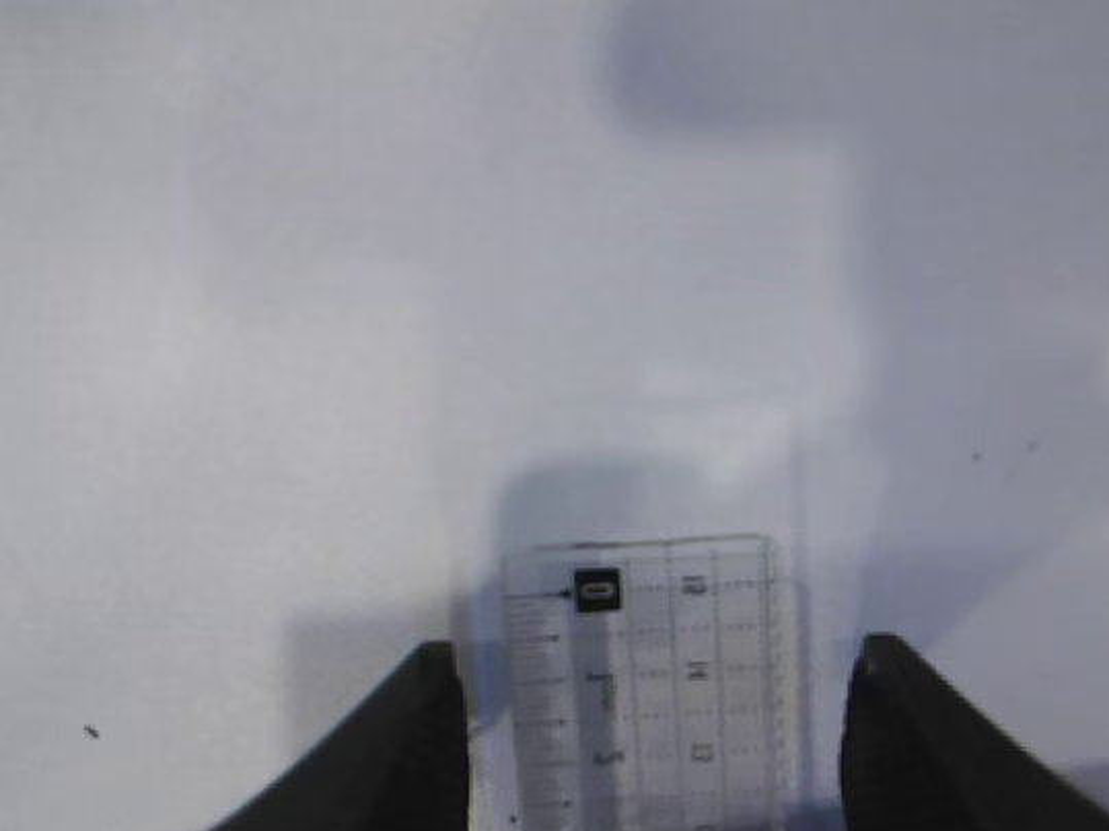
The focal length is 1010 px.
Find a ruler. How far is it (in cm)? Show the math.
Location: (642, 642)
Endpoints: (520, 774), (784, 759)
Span in pixels = sqrt((784 - 520)^2 + (774 - 759)^2) = 264 px
Real span: about 3.4 cm
Distance = focal length * real span / span in pixels = 1010 * 3.4 / 264 = 13.0 cm
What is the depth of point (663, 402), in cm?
12.3
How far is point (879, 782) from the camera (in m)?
0.105
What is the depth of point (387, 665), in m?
0.129
